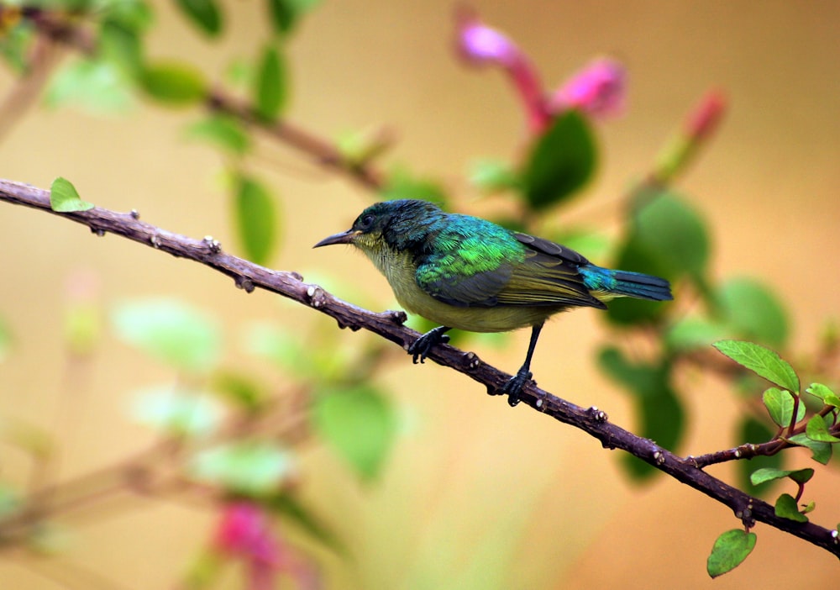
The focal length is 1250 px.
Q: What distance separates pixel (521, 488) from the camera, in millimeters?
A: 443mm.
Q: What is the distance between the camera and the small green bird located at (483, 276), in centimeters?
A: 32.9cm.
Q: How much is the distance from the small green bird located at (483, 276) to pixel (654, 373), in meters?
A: 0.065m.
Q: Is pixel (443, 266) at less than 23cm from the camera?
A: Nope.
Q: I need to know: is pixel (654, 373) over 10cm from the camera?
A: Yep.
